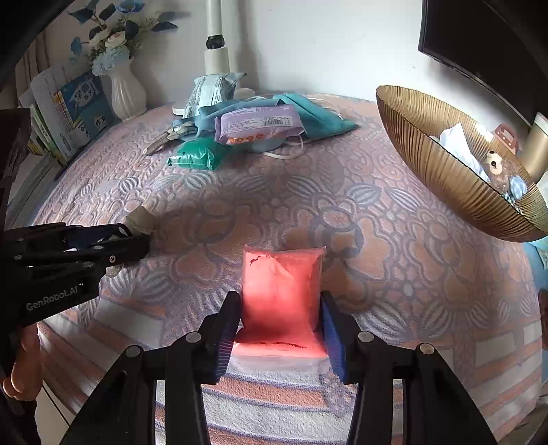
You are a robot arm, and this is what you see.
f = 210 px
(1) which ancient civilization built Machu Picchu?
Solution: The Inca built Machu Picchu in the 15th century.
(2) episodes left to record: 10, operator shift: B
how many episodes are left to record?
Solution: There are 10 episodes left to record.
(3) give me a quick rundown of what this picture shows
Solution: A black gripper is at a red packet on a patterned tablecloth, with a second gripper at the left, a pile of packets and cloth at the back, and a big bowl on the right.
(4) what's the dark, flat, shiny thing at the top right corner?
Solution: It looks like a screen, probably a monitor or TV.
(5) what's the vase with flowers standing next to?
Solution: It's standing next to some upright books.
(6) Given the point located at <139, 219> and the gold ribbed bowl located at <438, 164>, return the one farther from the camera. Answer in a sentence.
Solution: The point located at <139, 219> is further.
(7) In terms of distance to the camera, which is greater: the point at <370, 288> or the point at <335, 342>? Tell me briefly.
Solution: the point at <370, 288>
(8) I want to know how far the point at <424, 172> is from the camera. Answer in a sentence.
Solution: It's 133 millimetres away.
(9) 200 millimetres: is the red soft packet located at <279, 291> farther than that from the camera?
Solution: No
